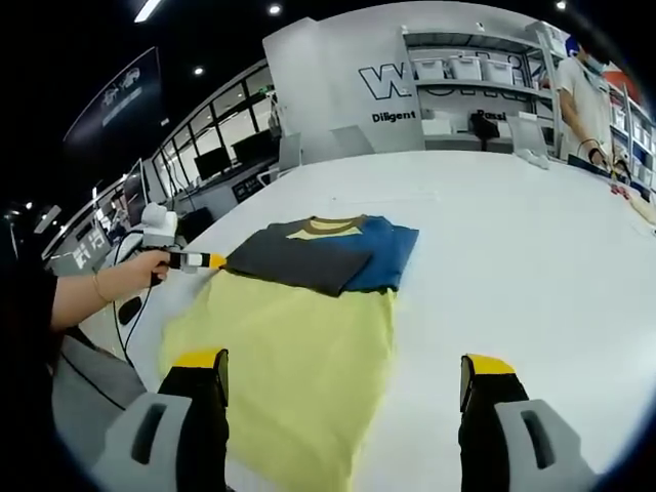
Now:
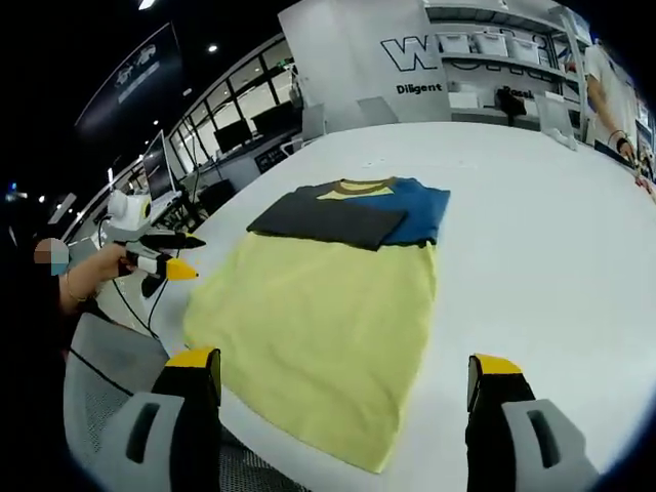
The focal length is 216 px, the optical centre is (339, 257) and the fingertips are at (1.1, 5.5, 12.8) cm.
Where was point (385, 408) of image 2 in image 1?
[340, 455]
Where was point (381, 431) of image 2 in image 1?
[336, 475]
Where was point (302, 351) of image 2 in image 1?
[265, 396]
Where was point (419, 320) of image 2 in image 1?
[376, 372]
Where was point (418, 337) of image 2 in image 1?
[374, 389]
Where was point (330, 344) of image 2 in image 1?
[290, 390]
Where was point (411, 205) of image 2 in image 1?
[377, 247]
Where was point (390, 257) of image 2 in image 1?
[351, 304]
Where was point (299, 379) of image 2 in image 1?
[262, 424]
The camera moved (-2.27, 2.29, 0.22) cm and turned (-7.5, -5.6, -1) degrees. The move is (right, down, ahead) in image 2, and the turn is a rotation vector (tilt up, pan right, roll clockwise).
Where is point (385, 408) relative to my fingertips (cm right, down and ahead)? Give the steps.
Match in image 1: (340, 455)
Lens distortion: too large to triangulate
Depth ≈ 13.6 cm
Right of the camera ≈ 3.6 cm
Down from the camera ≈ 11.8 cm
From the fingertips = (right, down, depth) − fingertips = (3.6, 11.8, 13.6) − (1.1, 5.5, 12.8) = (2.5, 6.3, 0.8) cm
Between the fingers? no
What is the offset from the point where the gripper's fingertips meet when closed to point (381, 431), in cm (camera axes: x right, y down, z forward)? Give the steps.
Match in image 1: (336, 475)
Lens distortion: too large to triangulate
Depth ≈ 12.2 cm
Right of the camera ≈ 3.2 cm
Down from the camera ≈ 13.2 cm
From the fingertips = (right, down, depth) − fingertips = (3.2, 13.2, 12.2) − (1.1, 5.5, 12.8) = (2.1, 7.7, -0.6) cm
Between the fingers? no
